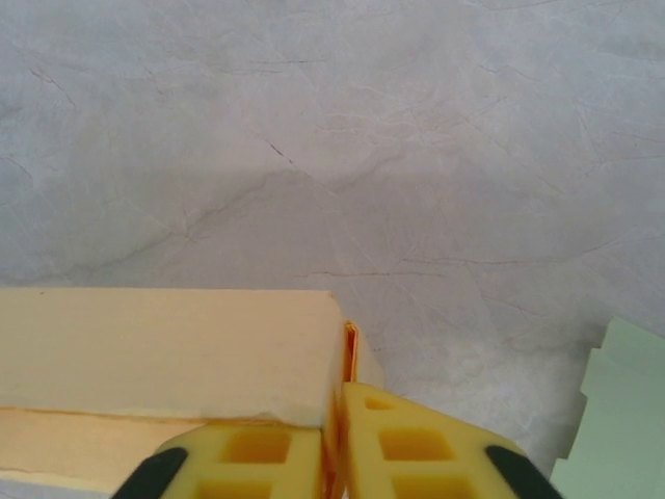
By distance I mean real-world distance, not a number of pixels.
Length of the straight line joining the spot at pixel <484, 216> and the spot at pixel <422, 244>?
Roughly 3.3cm
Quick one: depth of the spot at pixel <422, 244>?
Roughly 20.1cm
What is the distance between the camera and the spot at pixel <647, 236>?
Roughly 18.3cm
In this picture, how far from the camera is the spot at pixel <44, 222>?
Roughly 24.6cm
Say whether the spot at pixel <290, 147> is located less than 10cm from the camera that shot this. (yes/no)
No
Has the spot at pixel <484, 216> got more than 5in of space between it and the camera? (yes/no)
Yes
